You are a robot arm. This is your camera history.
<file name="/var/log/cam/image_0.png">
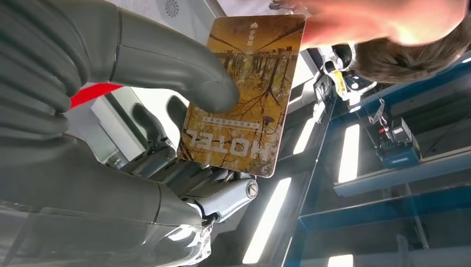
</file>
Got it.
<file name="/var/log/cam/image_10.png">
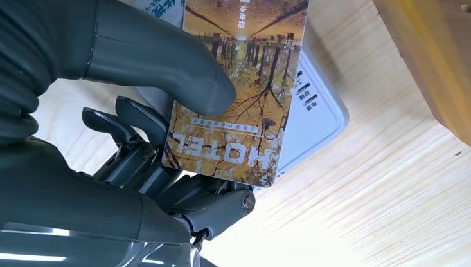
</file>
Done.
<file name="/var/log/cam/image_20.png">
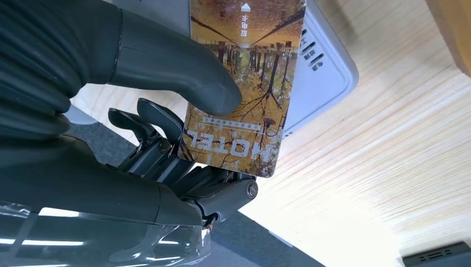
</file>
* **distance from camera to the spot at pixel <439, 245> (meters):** 0.25
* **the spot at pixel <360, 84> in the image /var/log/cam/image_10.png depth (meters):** 0.18
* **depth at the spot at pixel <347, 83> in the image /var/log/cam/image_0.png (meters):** 1.79
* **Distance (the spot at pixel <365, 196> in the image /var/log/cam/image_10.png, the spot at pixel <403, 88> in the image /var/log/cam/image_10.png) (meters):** 0.09
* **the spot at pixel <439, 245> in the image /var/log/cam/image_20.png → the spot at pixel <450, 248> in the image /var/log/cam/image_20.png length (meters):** 0.01
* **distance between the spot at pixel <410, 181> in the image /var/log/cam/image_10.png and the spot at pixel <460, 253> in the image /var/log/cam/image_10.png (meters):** 0.11
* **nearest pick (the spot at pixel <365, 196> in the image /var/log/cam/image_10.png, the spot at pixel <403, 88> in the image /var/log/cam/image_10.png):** spot at pixel <403, 88> in the image /var/log/cam/image_10.png
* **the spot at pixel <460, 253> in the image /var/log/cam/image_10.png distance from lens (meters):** 0.25
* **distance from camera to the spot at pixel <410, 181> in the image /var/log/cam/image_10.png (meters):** 0.21
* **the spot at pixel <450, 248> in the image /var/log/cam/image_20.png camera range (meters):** 0.25
